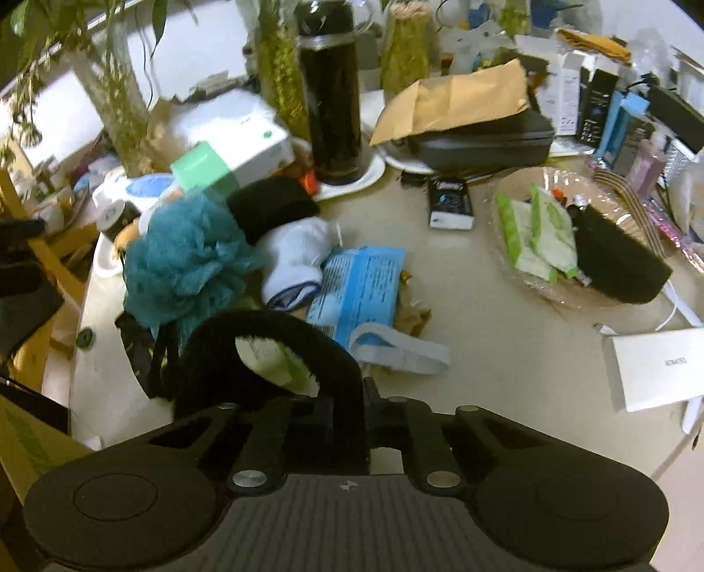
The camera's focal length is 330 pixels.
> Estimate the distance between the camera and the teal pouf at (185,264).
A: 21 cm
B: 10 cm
A
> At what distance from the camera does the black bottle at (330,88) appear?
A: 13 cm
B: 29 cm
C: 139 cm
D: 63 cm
B
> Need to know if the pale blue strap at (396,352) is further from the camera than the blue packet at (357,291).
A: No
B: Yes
A
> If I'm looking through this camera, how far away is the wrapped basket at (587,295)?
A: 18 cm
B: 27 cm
B
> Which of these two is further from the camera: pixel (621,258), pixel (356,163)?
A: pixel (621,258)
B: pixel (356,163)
B
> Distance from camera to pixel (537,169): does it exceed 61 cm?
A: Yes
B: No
B
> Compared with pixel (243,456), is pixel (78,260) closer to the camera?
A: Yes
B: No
B
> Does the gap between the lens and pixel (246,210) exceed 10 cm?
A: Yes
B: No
A
